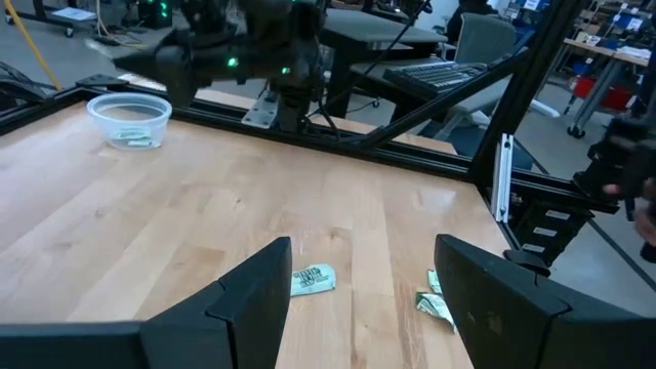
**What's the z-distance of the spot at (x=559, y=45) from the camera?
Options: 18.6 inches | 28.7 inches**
18.6 inches

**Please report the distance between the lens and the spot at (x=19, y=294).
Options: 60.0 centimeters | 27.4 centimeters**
27.4 centimeters

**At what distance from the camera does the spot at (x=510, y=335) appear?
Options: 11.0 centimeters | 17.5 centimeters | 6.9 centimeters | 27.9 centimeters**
6.9 centimeters

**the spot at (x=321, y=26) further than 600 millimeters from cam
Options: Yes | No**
No

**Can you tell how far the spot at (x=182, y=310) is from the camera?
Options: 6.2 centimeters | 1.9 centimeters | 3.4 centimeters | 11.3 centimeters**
6.2 centimeters

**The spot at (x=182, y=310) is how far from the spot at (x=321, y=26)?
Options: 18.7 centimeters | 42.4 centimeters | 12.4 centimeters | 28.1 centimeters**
42.4 centimeters

